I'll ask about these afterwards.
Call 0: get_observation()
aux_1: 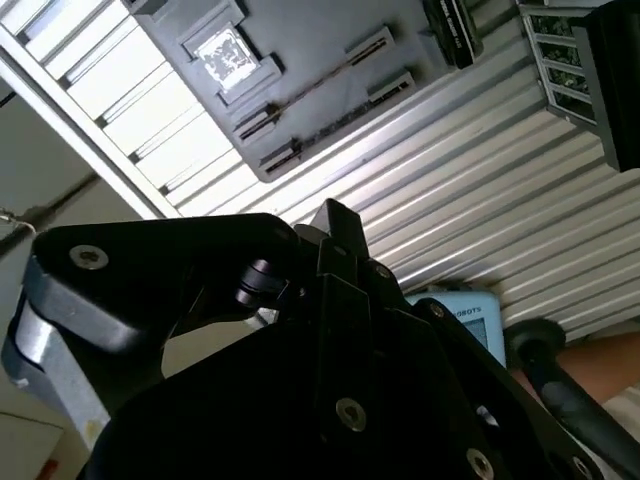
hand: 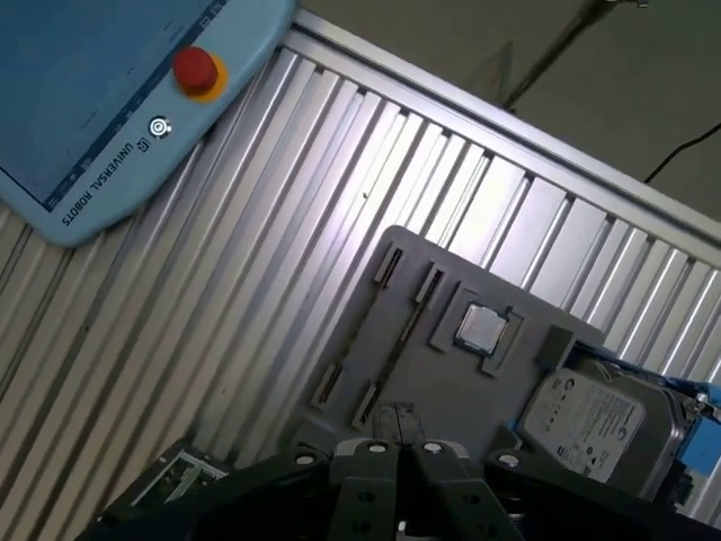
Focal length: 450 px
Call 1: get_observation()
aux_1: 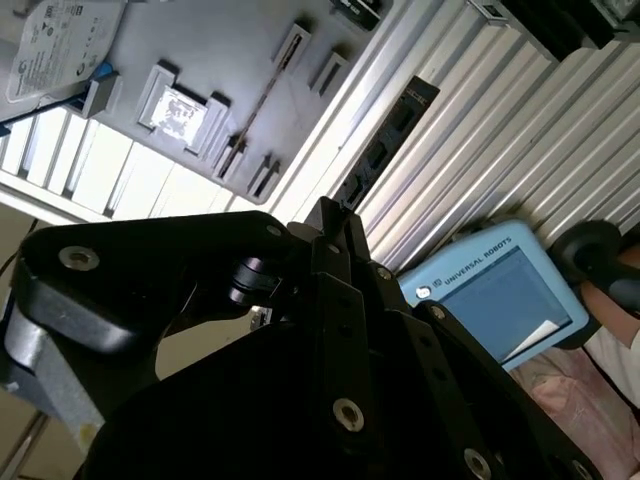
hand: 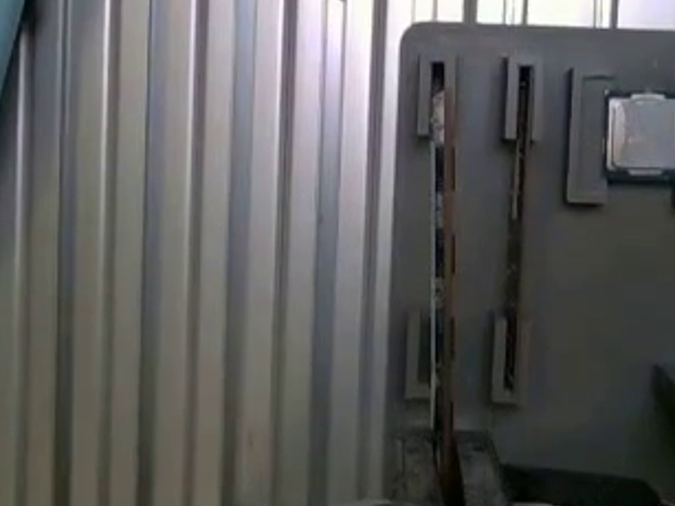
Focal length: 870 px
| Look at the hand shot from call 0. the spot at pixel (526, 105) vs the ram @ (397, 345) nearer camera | ram @ (397, 345) |
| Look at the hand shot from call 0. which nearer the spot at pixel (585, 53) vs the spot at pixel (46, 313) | spot at pixel (46, 313) |
